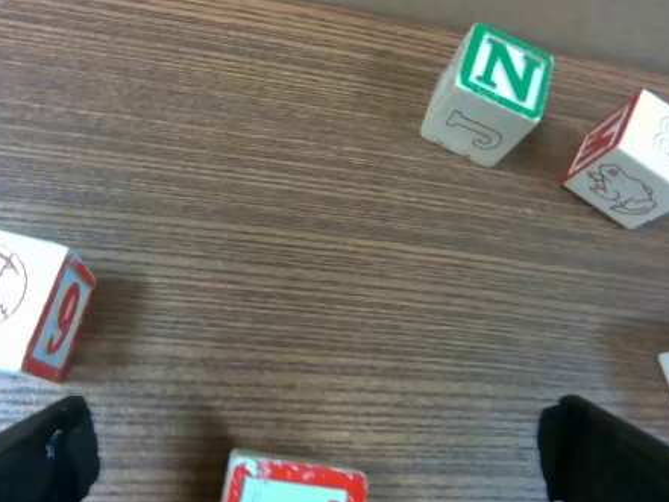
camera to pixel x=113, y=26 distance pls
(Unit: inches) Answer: 6.7
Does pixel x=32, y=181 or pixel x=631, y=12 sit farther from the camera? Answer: pixel x=631, y=12
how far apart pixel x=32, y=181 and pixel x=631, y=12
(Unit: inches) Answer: 9.1
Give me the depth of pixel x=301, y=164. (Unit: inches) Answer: 6.6
